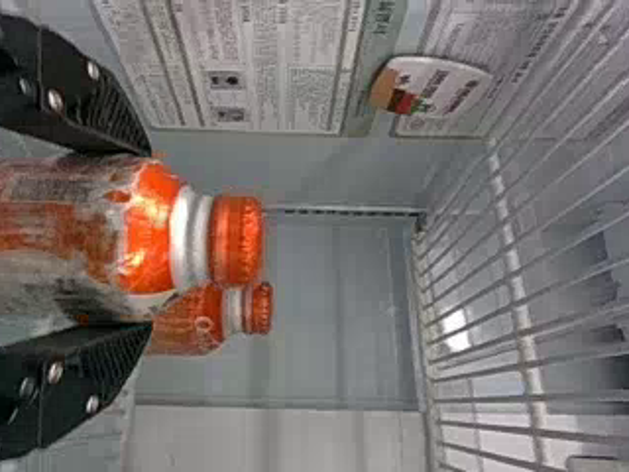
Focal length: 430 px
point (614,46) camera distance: 0.184 m.
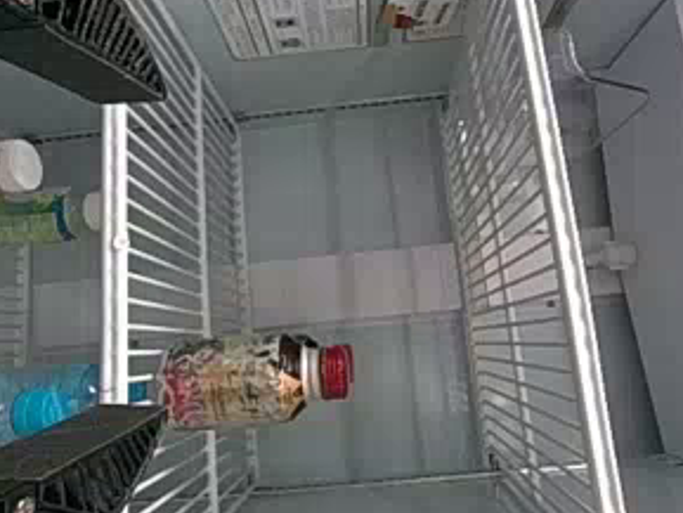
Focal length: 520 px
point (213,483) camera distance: 0.471 m.
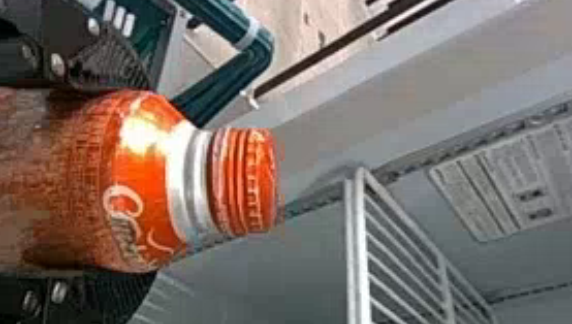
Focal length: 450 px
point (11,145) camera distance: 0.135 m.
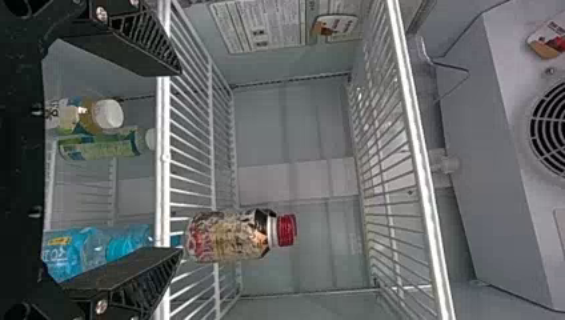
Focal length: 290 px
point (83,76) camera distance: 0.581 m.
